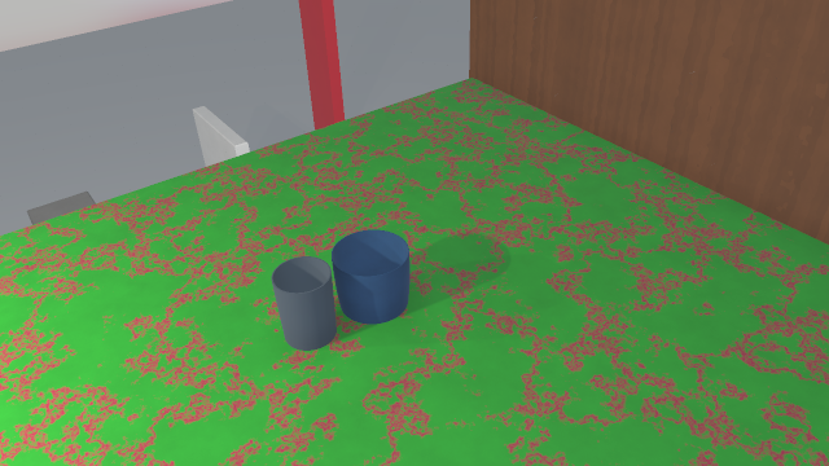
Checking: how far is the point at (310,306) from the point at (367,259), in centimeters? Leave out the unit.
16.1
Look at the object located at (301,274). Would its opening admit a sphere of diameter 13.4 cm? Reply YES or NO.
NO.
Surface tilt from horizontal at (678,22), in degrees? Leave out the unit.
90
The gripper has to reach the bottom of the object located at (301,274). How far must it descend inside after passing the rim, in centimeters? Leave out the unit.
9.1
